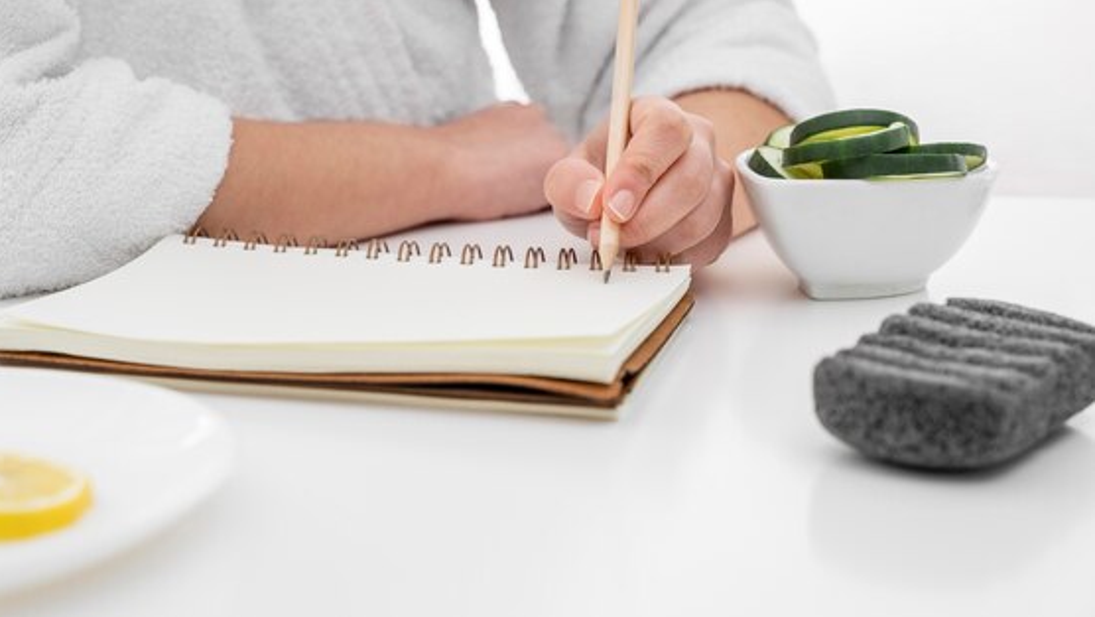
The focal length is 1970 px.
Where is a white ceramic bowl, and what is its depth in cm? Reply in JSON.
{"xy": [865, 227], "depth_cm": 87.1}
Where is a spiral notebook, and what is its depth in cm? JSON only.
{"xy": [365, 316], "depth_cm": 77.8}
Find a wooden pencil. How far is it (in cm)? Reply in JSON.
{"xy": [623, 85], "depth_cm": 91.0}
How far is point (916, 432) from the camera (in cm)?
65.0
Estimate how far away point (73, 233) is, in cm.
95.7
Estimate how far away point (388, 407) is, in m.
0.744
